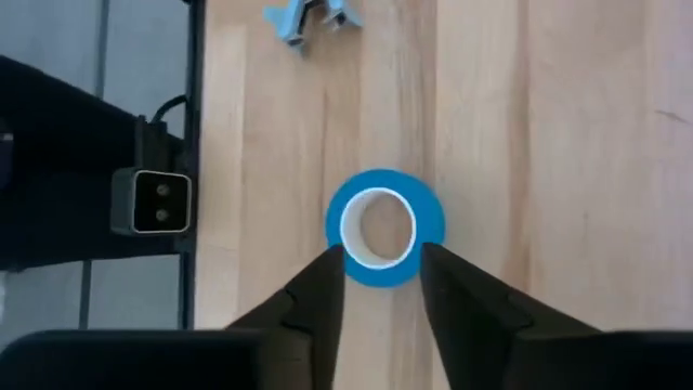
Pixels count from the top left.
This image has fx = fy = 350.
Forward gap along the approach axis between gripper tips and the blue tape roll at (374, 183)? Close to 0.078 meters.
